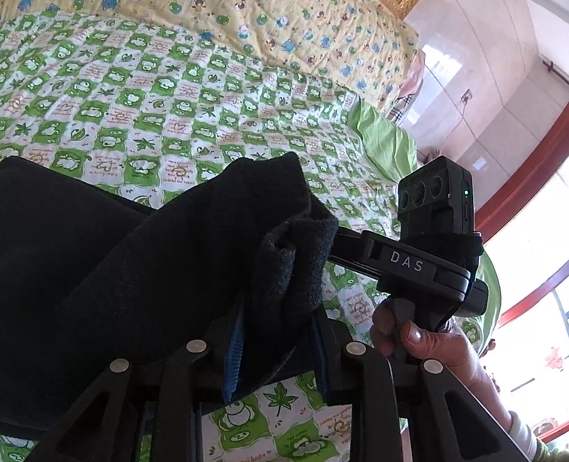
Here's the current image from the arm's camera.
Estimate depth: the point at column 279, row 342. 10 centimeters
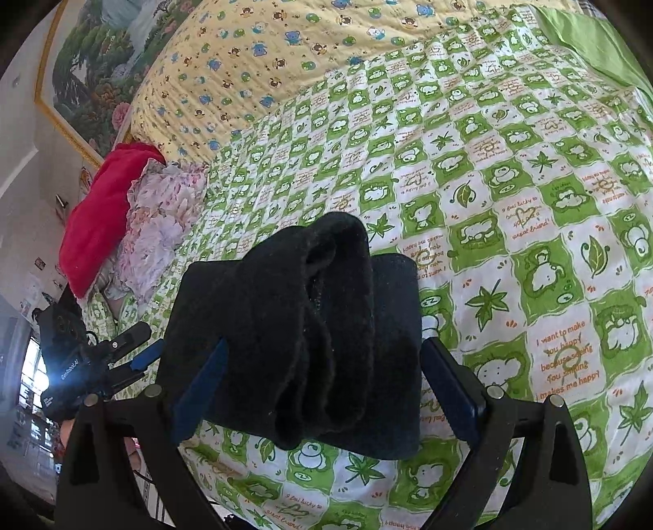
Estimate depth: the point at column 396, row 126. 29 centimeters
